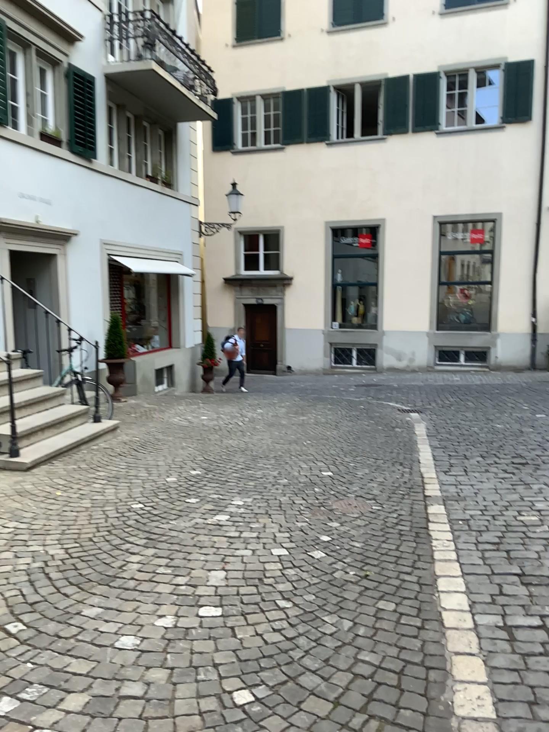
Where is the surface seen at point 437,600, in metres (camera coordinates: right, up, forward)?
(0.82, -1.20, 3.09)

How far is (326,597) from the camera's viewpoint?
10.2 feet

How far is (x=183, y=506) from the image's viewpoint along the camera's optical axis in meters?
4.59

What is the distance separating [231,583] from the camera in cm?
326

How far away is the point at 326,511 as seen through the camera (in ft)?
14.7

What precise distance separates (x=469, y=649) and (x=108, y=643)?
1566 mm

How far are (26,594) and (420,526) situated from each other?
8.27ft

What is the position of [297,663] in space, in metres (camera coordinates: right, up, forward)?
(0.09, -1.25, 2.53)

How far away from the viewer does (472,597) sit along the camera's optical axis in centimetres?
311

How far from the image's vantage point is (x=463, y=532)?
4059 mm

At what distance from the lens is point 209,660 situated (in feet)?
8.28

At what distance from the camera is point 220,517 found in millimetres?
4348

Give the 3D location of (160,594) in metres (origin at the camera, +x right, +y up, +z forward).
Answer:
(-0.59, -1.19, 3.12)

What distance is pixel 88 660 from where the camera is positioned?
8.26ft
